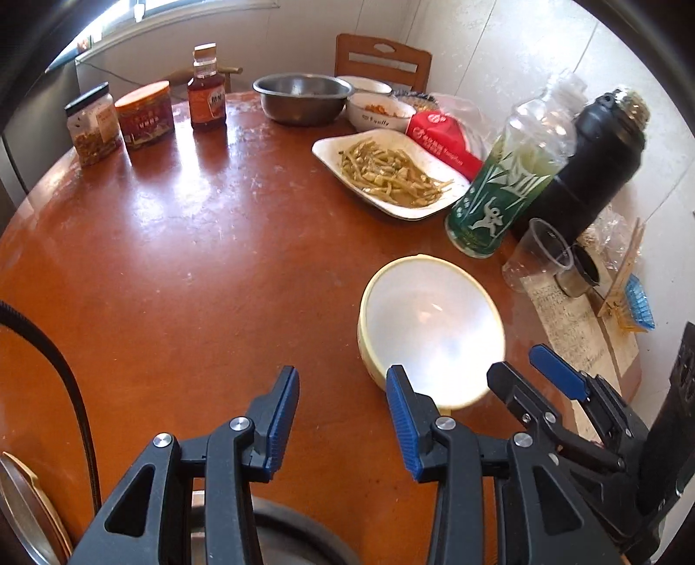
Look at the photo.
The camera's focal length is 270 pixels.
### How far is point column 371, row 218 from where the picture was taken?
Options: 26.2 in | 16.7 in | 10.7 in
10.7 in

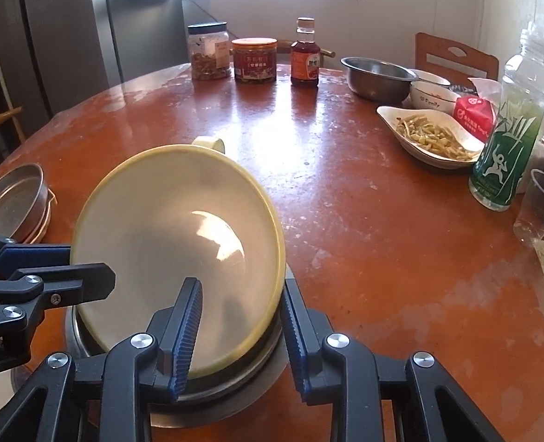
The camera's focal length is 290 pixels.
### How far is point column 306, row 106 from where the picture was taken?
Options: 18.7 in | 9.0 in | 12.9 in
18.7 in

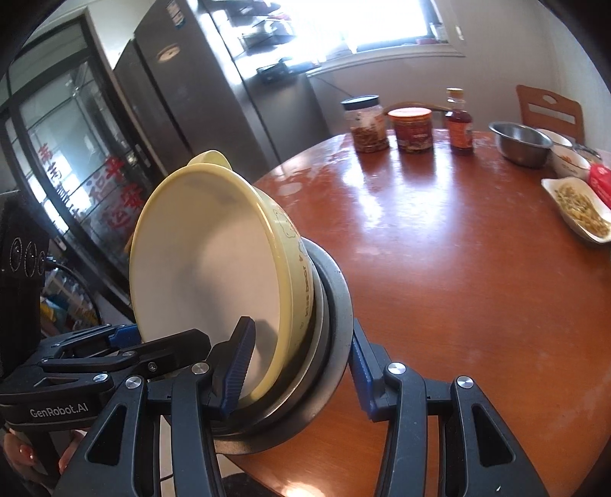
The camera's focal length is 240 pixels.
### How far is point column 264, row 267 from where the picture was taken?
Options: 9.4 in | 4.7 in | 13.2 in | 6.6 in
4.7 in

